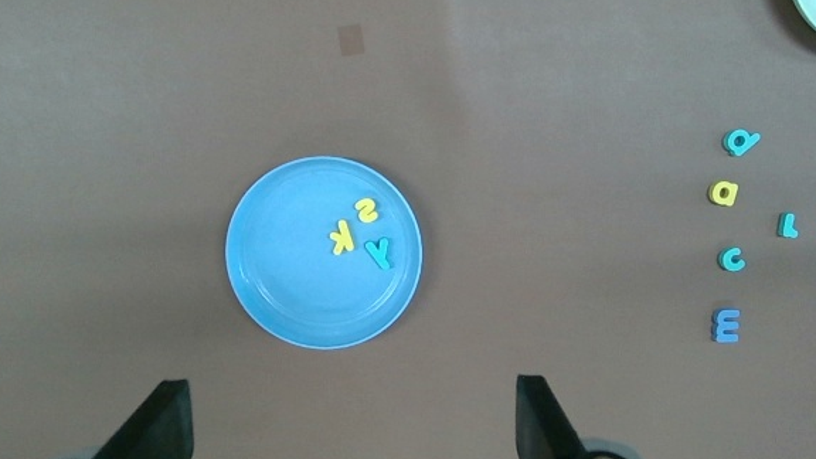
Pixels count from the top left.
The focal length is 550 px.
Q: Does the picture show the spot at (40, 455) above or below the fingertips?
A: below
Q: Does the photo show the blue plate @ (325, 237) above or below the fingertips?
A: above
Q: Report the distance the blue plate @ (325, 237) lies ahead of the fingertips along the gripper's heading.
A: 40.4 centimeters
